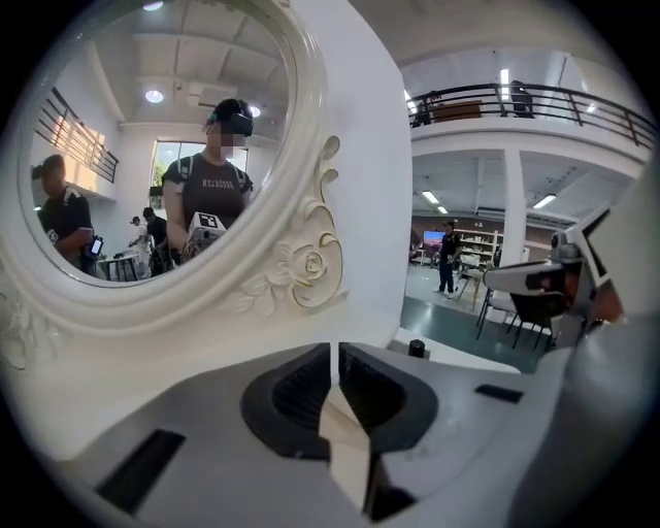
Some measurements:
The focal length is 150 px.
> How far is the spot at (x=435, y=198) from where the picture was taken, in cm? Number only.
358.4
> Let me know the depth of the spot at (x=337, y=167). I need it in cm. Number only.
33.7
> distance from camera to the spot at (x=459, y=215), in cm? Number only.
379.3
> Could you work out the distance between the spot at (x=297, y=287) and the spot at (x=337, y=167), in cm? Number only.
29.4
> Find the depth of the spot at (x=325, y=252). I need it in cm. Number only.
28.0
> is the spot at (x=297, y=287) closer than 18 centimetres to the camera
No.
